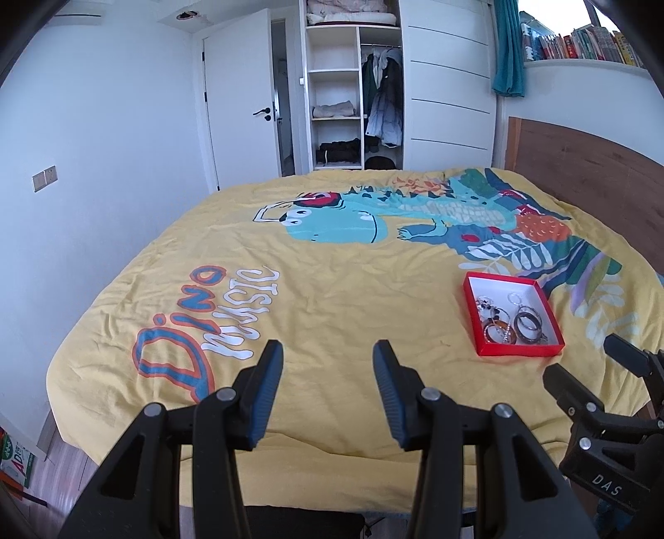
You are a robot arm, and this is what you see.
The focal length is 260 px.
From where the camera is, is point column 126, row 363 the more distant one compared to point column 208, row 191? no
Tell me which of point column 513, row 145 and point column 283, row 430 sits nearer to the lens. Answer in a sentence. Point column 283, row 430 is nearer the lens.
Is point column 438, row 370 less than 80cm out from the lens? yes
